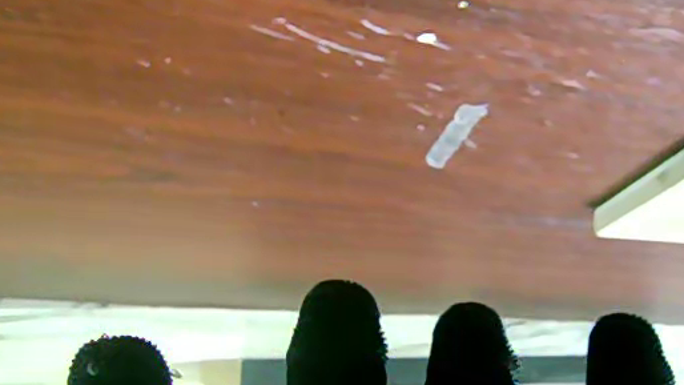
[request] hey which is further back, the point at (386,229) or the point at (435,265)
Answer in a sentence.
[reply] Of the point at (386,229) and the point at (435,265), the more distant from the viewpoint is the point at (435,265).
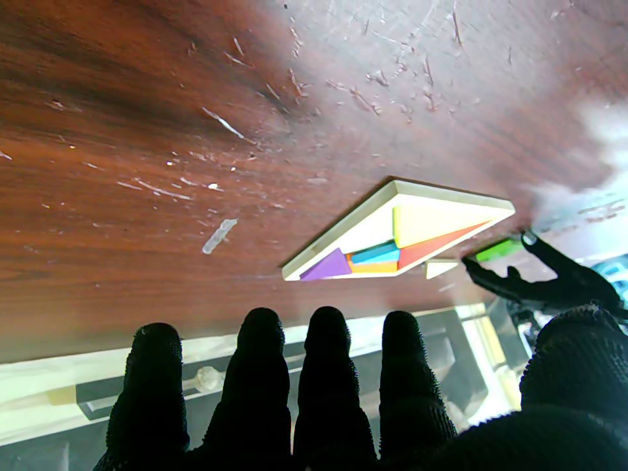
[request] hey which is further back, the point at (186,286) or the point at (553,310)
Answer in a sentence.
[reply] Of the point at (186,286) and the point at (553,310), the more distant from the viewpoint is the point at (553,310).
